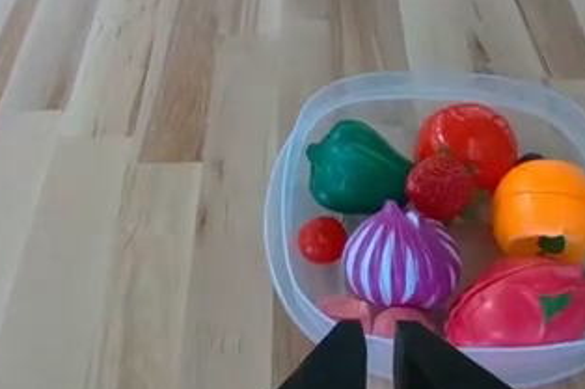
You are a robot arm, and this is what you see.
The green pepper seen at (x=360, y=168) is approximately 2.1 inches in width.
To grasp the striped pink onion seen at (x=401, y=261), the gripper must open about 2.2 inches.
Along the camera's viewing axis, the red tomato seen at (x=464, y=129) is 12.6 inches out.
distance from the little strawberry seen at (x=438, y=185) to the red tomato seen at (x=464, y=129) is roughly 1.5 inches
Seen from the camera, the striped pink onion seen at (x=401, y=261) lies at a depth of 11.2 inches.
